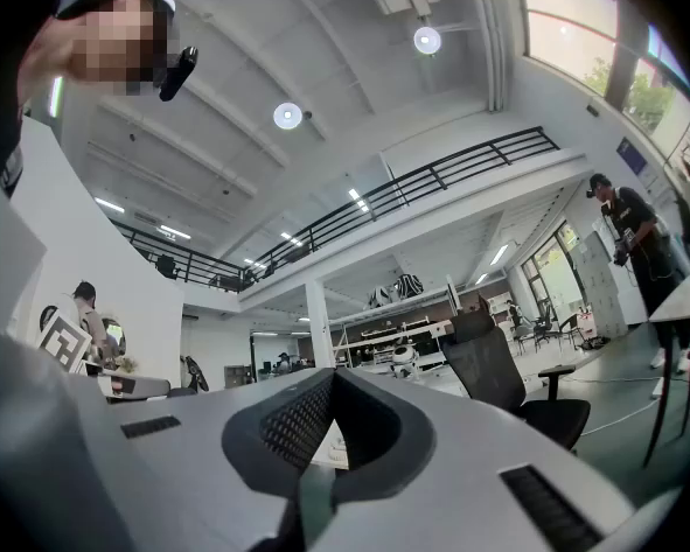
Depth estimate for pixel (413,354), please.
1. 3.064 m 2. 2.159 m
2

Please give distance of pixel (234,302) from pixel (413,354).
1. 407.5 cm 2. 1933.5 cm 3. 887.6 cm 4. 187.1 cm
1

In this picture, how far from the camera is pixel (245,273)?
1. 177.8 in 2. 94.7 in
1

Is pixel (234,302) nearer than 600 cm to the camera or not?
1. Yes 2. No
1

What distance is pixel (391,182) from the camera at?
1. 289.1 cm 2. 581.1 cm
1

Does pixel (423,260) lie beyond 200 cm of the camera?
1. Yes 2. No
1

